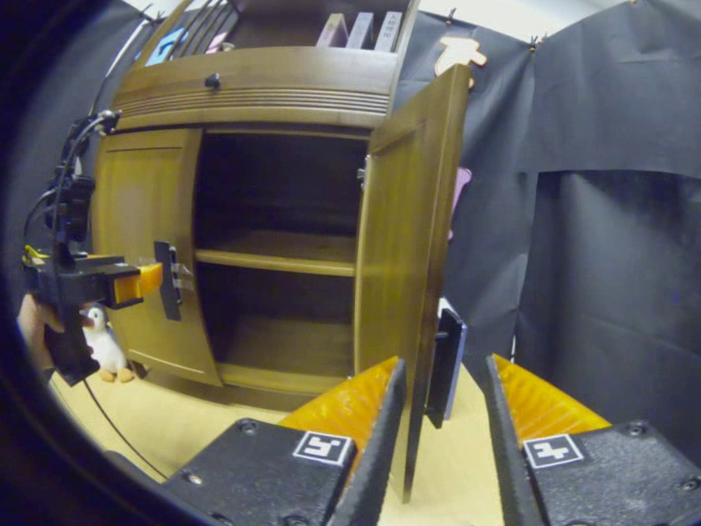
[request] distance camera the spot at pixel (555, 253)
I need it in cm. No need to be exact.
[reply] 76
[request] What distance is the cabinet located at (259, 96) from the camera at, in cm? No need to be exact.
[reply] 38
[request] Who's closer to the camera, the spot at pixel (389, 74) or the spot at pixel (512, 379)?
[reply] spot at pixel (512, 379)
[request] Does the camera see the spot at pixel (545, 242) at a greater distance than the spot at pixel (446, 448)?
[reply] yes
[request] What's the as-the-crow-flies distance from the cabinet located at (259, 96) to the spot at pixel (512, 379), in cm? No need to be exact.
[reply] 48
